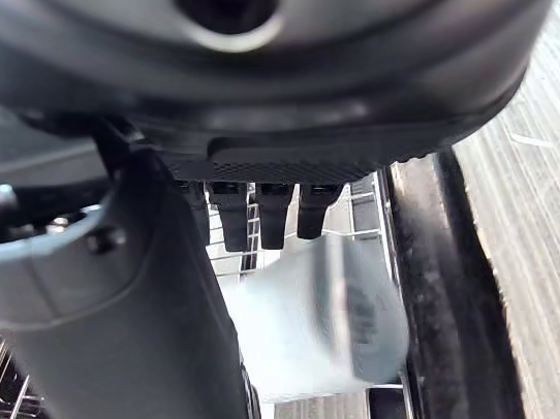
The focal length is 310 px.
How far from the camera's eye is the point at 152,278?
0.052 m

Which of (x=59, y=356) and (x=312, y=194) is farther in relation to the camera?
(x=312, y=194)

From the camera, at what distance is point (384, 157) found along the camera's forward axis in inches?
2.80

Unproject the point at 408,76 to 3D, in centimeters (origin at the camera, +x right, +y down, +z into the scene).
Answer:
(2.2, -2.3, 5.6)

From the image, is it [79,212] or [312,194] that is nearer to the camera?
[79,212]

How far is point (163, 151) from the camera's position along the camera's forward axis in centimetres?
6.3

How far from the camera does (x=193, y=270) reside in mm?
62

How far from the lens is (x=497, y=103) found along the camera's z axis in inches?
2.54

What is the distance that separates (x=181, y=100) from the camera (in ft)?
0.172

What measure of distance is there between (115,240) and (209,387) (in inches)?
1.61

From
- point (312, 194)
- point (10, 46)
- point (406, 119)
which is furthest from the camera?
point (312, 194)

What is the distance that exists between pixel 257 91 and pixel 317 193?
90 mm

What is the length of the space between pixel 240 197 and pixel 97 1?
9.7cm

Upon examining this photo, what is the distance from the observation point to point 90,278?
0.150 feet

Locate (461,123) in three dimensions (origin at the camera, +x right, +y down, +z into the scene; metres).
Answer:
(0.036, -0.017, 0.064)

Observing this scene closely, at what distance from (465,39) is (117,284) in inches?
2.67

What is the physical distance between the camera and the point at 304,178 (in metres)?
0.087

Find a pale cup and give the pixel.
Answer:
[319, 324]
